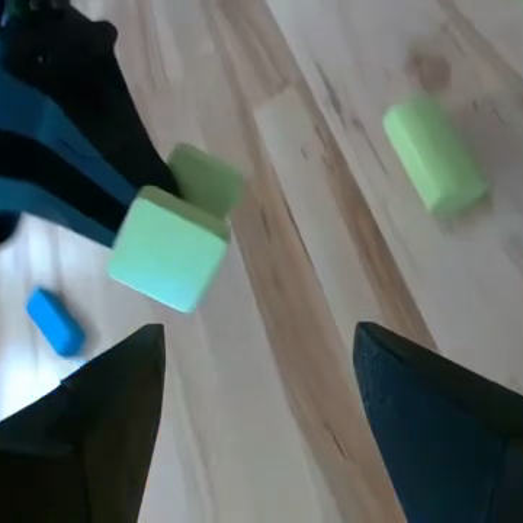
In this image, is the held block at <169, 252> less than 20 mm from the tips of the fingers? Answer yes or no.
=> no
